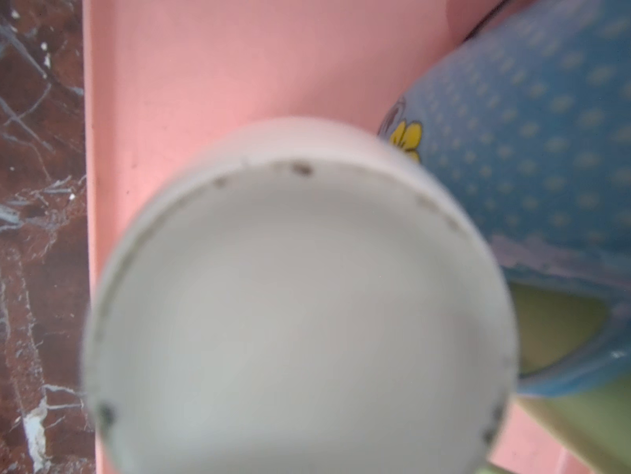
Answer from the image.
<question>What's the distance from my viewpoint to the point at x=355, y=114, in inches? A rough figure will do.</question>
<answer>5 in</answer>
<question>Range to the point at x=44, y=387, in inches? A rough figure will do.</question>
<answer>5 in</answer>
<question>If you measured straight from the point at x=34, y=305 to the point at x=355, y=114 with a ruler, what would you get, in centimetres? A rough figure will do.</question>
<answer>19 cm</answer>
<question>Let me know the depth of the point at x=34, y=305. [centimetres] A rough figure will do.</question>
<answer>13 cm</answer>
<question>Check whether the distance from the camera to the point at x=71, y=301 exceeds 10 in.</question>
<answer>no</answer>
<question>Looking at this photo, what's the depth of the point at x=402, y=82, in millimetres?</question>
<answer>126 mm</answer>
